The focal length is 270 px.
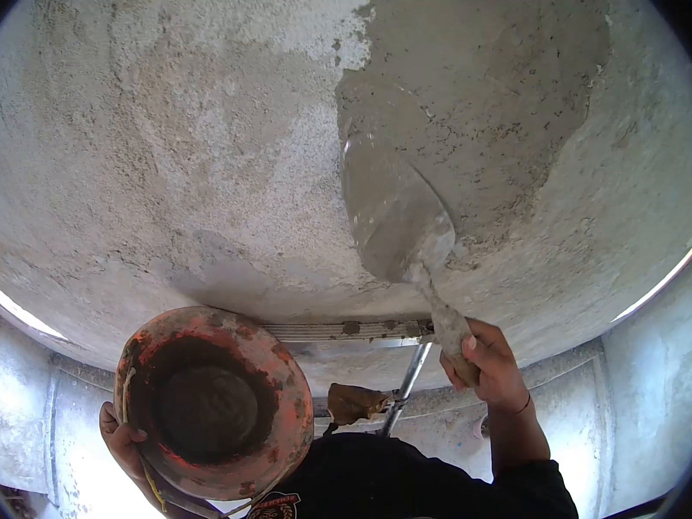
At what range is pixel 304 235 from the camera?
253 millimetres

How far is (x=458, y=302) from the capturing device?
419mm

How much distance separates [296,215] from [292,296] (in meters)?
0.163

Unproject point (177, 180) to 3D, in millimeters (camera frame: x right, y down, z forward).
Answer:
(-137, -65, 179)

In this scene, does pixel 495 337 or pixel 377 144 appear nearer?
pixel 377 144

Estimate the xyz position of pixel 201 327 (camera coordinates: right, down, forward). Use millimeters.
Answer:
(-228, 108, 368)

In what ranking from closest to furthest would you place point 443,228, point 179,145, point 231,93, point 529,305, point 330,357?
point 231,93, point 179,145, point 443,228, point 529,305, point 330,357

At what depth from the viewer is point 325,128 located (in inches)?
6.27

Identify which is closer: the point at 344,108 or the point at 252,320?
the point at 344,108

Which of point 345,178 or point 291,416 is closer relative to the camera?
point 345,178

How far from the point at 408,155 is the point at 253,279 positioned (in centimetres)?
23.5

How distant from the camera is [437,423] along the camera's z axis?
1772 millimetres

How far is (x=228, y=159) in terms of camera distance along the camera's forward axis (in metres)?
0.171

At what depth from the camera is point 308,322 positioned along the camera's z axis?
1.455ft

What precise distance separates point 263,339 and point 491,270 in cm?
36.2

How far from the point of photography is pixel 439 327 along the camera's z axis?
0.781ft

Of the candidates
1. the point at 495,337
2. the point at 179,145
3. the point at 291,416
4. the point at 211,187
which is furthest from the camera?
the point at 291,416

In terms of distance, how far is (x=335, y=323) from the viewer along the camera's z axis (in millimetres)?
454

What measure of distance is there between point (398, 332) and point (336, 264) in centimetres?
22.5

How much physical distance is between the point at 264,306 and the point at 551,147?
0.404m

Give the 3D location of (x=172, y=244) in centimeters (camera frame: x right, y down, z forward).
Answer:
(-19.1, -1.7, 24.8)

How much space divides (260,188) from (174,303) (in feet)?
0.975

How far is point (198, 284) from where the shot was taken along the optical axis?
324 mm
